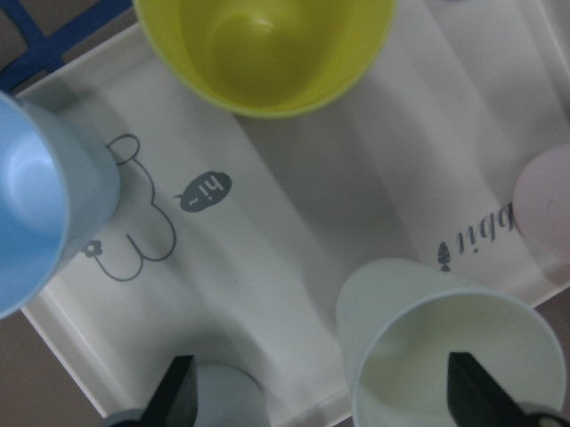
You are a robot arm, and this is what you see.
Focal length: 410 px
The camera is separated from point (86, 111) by 19 cm.
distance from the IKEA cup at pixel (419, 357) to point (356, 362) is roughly 7 cm
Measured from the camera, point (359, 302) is 20 cm away.
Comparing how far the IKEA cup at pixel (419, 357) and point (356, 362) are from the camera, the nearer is point (356, 362).
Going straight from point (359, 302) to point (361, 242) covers 4 cm.
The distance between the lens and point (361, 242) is 22 cm.
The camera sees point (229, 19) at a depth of 19 cm.
